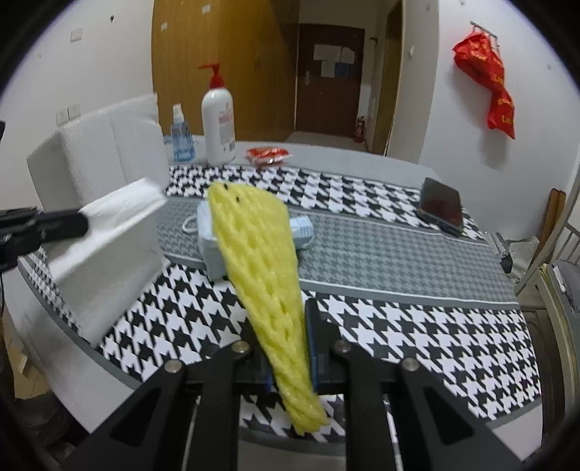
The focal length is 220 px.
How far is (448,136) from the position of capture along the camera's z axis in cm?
90.4

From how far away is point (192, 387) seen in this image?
0.061 metres

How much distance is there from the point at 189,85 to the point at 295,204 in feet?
4.905

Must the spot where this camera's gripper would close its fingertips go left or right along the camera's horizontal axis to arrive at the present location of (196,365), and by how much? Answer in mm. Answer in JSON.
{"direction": "left", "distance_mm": 37}

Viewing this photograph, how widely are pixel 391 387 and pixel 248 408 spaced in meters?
0.093

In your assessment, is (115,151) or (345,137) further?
(345,137)

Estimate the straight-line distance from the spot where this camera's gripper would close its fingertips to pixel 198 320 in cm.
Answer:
8.0

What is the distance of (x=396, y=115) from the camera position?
4.938 feet

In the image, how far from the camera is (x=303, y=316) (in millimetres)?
95

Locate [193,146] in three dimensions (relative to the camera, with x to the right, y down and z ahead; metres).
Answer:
(-0.213, -0.219, 0.416)

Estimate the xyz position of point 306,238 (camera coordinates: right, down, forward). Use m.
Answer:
(0.014, -0.006, 0.186)

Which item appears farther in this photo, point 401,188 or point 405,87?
point 405,87

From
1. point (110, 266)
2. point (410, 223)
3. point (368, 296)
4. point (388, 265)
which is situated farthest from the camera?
point (410, 223)

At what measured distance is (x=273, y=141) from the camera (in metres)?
2.524

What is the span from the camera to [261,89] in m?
1.756

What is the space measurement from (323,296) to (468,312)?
148 mm

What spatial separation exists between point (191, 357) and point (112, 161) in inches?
9.34

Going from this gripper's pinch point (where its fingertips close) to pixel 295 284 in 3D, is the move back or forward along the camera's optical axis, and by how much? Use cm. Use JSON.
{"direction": "back", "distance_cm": 3.2}

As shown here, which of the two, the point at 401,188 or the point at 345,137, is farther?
the point at 345,137

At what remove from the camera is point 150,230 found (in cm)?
15.8

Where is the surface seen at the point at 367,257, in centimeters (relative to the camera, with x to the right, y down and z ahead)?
(7.6, 1.1, 21.2)

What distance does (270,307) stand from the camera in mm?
73

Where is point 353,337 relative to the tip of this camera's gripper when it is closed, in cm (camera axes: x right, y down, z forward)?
(4.5, 3.1, 2.0)

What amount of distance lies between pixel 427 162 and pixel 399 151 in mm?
463

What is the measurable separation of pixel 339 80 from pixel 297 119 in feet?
3.358

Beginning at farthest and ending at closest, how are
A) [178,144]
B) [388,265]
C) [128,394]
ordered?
[178,144]
[388,265]
[128,394]

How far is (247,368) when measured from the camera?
0.071 meters
